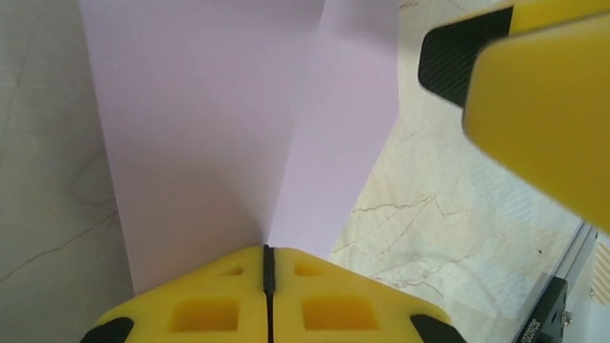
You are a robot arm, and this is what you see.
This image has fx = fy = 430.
**Is the gripper going to be short of the paper @ (239, 11) even after moving 0.6 inches in the direction it points?**
yes

**How far is the paper @ (239, 11) displaced vertically from the end effector's aim, in the end effector frame?**
2.0 inches up

